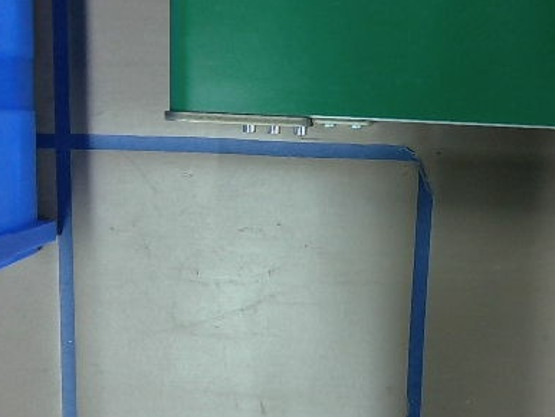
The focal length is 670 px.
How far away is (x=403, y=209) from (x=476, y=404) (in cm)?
14.6

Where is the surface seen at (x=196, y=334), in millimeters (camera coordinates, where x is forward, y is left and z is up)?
(466, 55, -87)

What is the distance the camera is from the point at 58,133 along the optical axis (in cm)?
45.8

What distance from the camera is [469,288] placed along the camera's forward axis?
0.437 metres

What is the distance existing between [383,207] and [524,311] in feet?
0.390

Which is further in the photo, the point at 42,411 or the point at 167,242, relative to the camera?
the point at 42,411

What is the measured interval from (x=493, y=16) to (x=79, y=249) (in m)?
0.305

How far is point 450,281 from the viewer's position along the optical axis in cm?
43.8

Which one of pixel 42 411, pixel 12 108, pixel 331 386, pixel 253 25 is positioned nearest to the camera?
pixel 253 25

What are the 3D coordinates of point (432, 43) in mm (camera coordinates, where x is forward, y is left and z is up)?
(349, -82, 88)

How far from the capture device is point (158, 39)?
0.441m

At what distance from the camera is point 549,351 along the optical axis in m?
0.435

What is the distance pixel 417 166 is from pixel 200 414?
230 mm

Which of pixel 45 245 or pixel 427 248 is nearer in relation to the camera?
pixel 427 248

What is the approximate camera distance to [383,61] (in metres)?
0.354

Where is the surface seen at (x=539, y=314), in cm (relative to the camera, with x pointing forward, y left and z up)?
(43.3, -17.6, -7.1)

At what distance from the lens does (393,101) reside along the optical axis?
1.166 feet

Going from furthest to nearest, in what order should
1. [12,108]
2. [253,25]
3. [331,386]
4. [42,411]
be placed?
[42,411], [331,386], [12,108], [253,25]

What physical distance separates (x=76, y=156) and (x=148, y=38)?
0.300 feet

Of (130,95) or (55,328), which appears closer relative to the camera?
(130,95)

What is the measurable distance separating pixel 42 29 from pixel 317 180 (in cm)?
20.0

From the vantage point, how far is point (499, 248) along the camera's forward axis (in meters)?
0.430

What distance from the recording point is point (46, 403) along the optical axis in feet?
1.602
